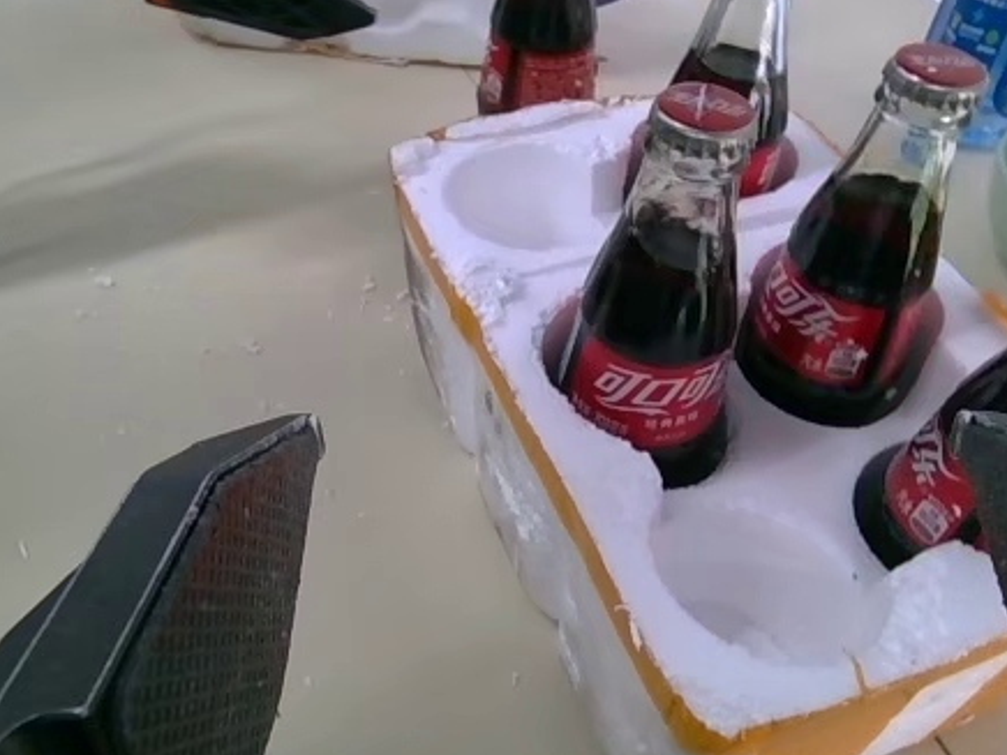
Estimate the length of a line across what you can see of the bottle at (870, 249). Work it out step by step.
Real span ≈ 12.3 cm
Edge pixels: (792, 414), (964, 56)
Span in pixels = √((964 - 792)² + (414 - 56)²) = 397 px
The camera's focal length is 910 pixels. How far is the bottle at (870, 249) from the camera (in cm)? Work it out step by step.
Distance from the camera = focal length × real span / span in pixels = 910 × 12.3 / 397 = 28.2 cm
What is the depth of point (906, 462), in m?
0.276
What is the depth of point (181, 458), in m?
0.082
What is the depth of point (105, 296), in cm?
43.1
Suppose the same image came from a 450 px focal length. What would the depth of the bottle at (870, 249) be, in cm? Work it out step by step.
Distance from the camera = focal length × real span / span in pixels = 450 × 12.3 / 397 = 13.9 cm
